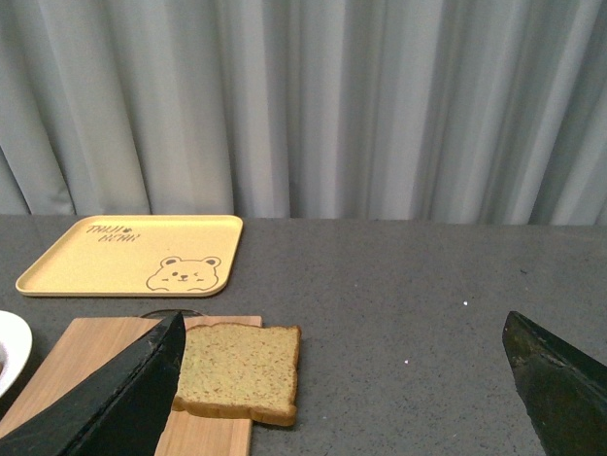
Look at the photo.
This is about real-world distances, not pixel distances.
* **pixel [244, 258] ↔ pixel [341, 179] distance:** 23.9cm
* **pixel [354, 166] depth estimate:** 73.9cm
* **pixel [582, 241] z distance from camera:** 67.5cm
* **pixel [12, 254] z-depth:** 64.7cm
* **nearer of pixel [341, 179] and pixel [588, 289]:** pixel [588, 289]
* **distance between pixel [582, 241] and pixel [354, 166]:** 42.5cm
